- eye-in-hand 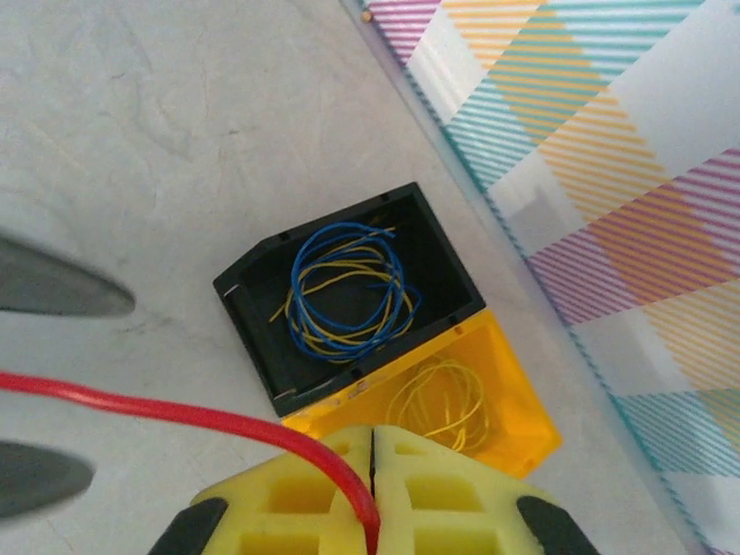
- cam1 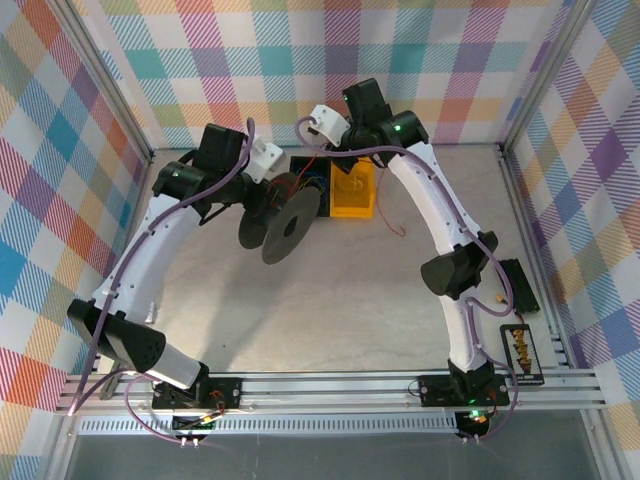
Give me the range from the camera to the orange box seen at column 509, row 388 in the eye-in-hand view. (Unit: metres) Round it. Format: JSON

{"answer_m": 0.37}

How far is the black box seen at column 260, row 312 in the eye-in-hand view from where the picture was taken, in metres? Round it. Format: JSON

{"answer_m": 0.38}

